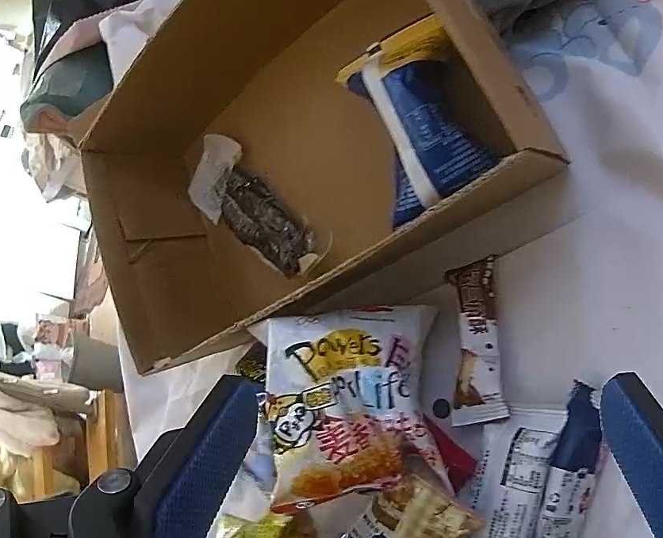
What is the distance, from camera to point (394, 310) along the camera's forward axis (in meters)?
0.231

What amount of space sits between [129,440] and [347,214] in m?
1.501

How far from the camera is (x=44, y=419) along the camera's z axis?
132.6 centimetres

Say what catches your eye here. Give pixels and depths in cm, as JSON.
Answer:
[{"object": "box", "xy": [290, 118], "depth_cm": 32.6}, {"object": "dark bar", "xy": [266, 221], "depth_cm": 34.0}, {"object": "blue packet", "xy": [433, 134], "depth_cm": 22.5}]

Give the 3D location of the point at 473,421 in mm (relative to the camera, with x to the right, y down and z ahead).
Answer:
(62, 70, 207)

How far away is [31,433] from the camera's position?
1.269 meters

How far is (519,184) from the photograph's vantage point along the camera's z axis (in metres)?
0.200

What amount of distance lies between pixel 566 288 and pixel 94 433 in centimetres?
166.6

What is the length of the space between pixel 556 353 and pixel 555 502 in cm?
6.8

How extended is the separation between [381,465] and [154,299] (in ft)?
0.703

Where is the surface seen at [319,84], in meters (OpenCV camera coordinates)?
(-0.011, -0.121, 0.309)

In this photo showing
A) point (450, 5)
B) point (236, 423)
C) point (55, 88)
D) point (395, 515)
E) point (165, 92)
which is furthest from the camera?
point (55, 88)

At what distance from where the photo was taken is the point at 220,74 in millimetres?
326

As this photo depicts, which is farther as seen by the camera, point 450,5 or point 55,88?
point 55,88

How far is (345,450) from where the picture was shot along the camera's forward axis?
0.198 meters

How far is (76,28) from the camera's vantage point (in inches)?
23.04

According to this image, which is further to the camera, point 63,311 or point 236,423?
point 63,311

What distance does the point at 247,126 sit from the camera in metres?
0.354
